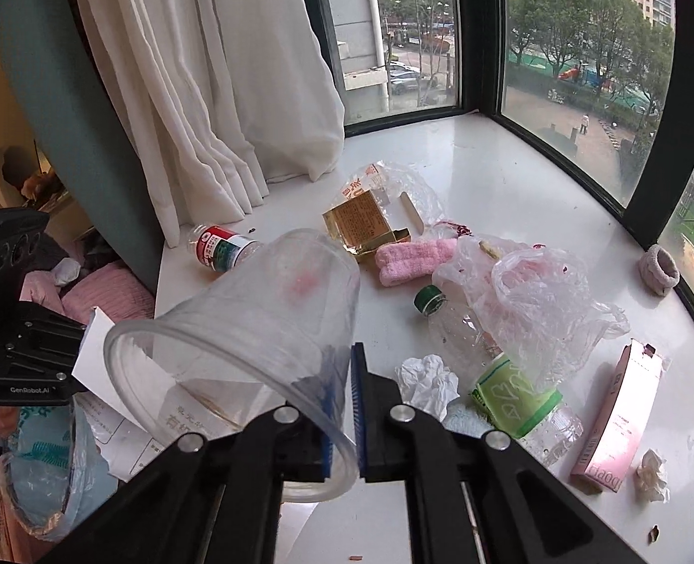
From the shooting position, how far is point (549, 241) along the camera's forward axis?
1.235 feet

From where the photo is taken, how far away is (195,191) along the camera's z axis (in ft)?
1.411

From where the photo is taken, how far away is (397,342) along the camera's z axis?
1.068 ft

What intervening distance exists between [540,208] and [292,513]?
53.7cm

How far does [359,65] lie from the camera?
52.1cm

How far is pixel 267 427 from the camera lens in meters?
0.075

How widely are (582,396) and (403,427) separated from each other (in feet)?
1.014

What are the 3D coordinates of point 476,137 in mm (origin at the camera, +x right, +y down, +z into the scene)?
(284, -316, 570)

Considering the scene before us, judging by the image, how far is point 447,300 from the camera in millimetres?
314

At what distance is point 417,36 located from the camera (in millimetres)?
488

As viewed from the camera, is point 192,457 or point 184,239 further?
point 184,239

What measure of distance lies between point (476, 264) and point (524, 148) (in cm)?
44.6

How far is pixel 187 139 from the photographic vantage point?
33.9cm

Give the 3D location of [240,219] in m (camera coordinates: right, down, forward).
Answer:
(-0.182, -0.107, 0.494)

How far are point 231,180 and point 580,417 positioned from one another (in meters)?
0.570

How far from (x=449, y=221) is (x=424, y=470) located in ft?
1.324

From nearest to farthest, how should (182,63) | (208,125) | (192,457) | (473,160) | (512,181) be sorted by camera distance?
(192,457) < (182,63) < (208,125) < (512,181) < (473,160)

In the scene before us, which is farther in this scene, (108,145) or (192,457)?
(108,145)

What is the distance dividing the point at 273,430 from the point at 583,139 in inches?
26.10

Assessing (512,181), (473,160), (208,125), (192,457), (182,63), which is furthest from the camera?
(473,160)

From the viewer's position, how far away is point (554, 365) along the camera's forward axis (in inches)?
6.99

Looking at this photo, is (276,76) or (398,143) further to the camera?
(398,143)

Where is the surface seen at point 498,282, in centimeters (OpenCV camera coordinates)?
(13.6, 0.1, 25.1)
